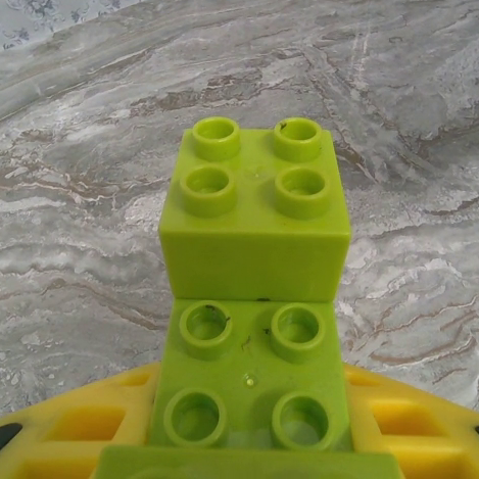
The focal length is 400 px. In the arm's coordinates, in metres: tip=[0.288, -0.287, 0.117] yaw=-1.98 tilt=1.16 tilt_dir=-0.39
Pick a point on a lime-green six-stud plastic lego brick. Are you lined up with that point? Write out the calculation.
Lime-green six-stud plastic lego brick: at (256, 228)
Spot straight below the gripper: (245, 385)
Gap right in the picture ≈ 0.004 m
Gap up in the picture ≈ 0.008 m
Picture right, in the arm's axes = (cos(yaw), sin(yaw)) = (cos(-1.98), sin(-1.98)) = (-0.398, -0.917)
Picture up, in the arm's axes = (-sin(yaw), cos(yaw)) = (0.917, -0.398)
Move = gap right × picture right + gap up × picture up = 0.004 × (-0.398, -0.917) + 0.008 × (0.917, -0.398) = (0.006, -0.007) m
Target = tip + move = (0.288, -0.287) + (0.006, -0.007) = (0.294, -0.294) m
Distance to move = √(0.006² + (-0.007)²) = 0.009 m
Lined up (within 0.02 m)? 0.009 < 0.02, so yes
